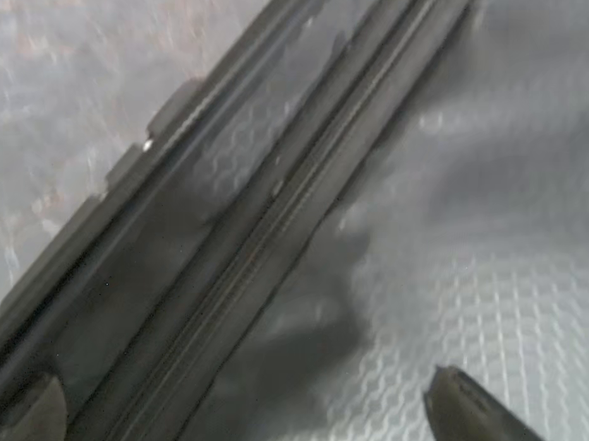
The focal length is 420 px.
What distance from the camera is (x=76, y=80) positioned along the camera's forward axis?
0.491 ft

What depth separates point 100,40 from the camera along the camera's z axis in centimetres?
15.1

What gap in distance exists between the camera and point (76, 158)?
0.153 metres

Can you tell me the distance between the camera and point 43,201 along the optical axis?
0.150 metres

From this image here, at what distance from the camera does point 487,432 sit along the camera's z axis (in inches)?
3.27

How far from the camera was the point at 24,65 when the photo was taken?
0.143 metres

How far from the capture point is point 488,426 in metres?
0.084

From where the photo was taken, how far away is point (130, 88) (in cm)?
15.7

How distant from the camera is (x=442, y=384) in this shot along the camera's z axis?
0.100m
